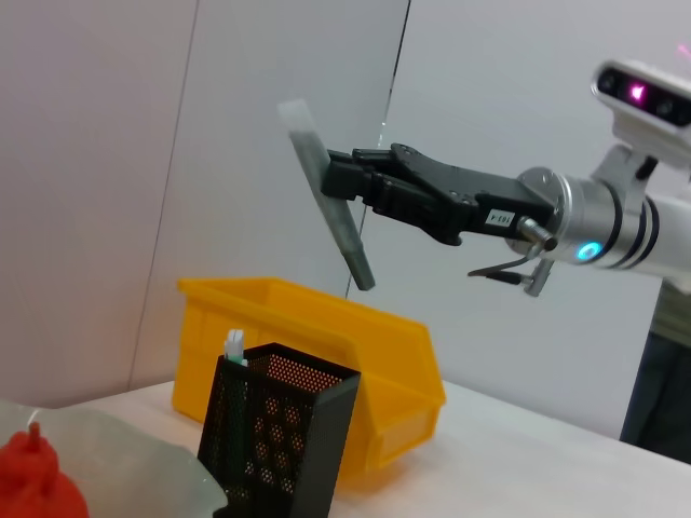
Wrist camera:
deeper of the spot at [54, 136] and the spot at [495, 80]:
The spot at [495, 80].
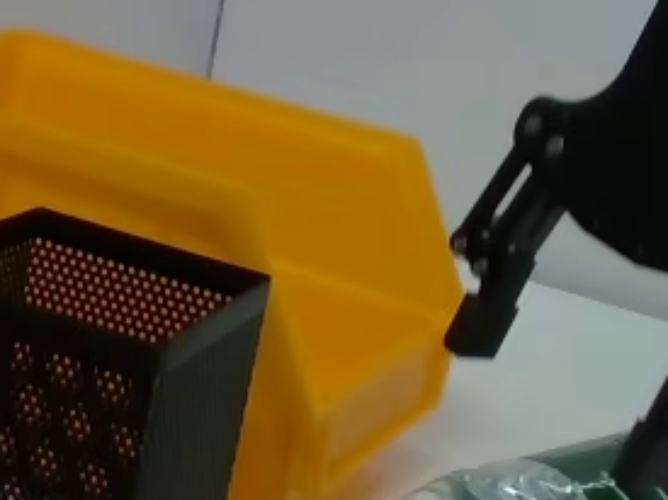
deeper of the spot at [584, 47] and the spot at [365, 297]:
The spot at [584, 47].
